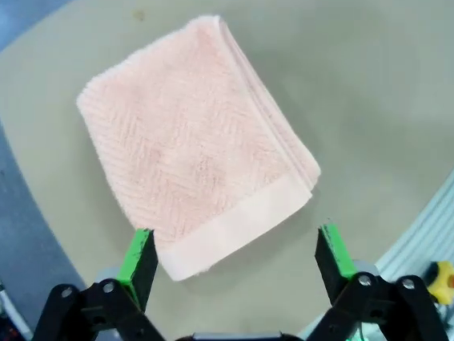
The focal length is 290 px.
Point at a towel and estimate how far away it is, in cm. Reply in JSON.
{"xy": [195, 136], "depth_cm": 31.0}
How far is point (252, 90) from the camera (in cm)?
33.1
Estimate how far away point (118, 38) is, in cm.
37.0
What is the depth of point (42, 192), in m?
0.32
